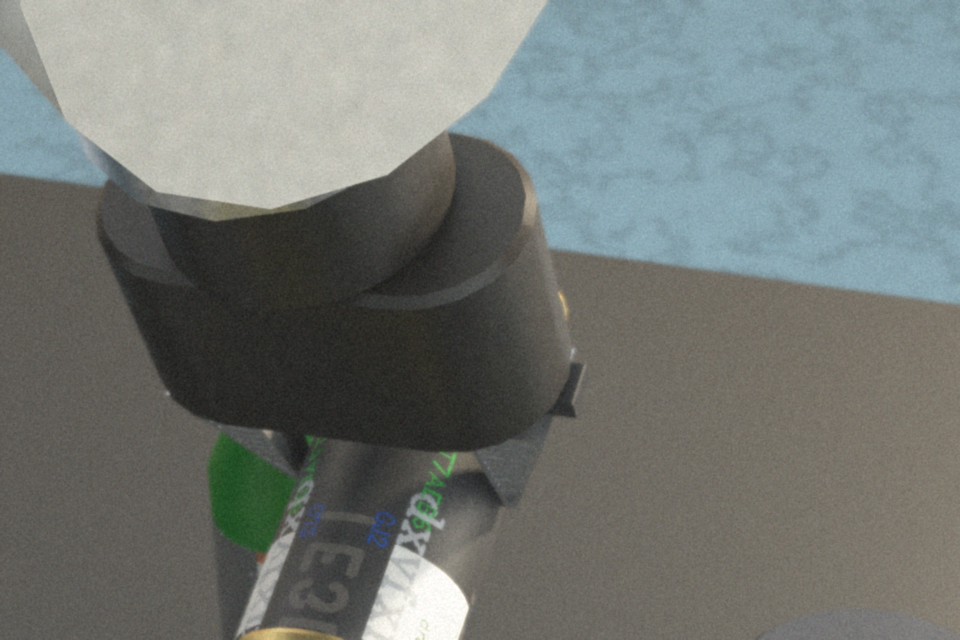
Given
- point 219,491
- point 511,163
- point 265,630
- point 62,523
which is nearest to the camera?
point 511,163

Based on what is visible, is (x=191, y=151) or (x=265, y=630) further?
(x=265, y=630)

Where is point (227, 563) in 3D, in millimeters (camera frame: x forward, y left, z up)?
(781, 77, -74)

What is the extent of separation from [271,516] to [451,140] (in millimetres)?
209

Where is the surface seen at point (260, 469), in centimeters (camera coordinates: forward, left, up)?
(75.7, 6.5, -4.4)

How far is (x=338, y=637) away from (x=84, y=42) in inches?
8.29

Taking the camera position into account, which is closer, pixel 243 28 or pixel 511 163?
pixel 243 28

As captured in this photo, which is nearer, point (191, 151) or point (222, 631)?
point (191, 151)

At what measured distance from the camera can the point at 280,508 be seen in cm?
75.8

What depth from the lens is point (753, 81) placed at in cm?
285.9

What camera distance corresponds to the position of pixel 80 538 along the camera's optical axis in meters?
0.92

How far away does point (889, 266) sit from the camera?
8.324 feet

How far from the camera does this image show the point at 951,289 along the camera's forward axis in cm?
250.1

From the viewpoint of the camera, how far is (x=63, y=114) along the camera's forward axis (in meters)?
0.45

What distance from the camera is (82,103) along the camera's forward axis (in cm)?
44.6

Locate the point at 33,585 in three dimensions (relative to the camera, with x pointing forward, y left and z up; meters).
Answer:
(0.900, 0.157, -0.093)

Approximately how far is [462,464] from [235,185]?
0.19 meters

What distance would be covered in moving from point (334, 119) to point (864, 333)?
0.58m

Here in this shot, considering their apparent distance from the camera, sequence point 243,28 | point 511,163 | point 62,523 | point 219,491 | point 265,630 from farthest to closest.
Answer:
1. point 62,523
2. point 219,491
3. point 265,630
4. point 511,163
5. point 243,28

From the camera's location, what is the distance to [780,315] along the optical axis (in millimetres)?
1038

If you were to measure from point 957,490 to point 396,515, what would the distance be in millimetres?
368

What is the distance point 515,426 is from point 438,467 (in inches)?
1.91

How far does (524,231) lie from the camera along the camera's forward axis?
22.22 inches
